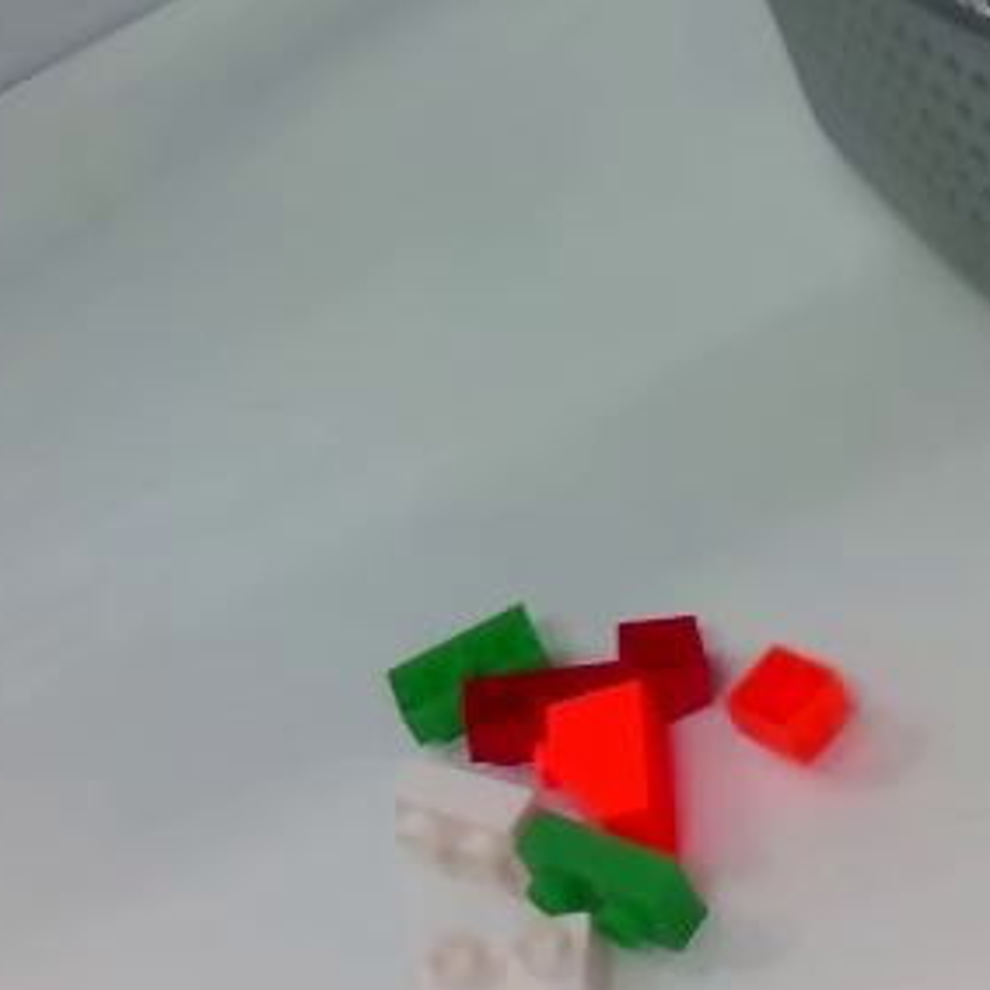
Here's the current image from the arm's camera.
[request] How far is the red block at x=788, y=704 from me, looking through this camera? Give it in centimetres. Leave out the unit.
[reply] 38.0
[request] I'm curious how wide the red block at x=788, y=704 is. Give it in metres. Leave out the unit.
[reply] 0.018
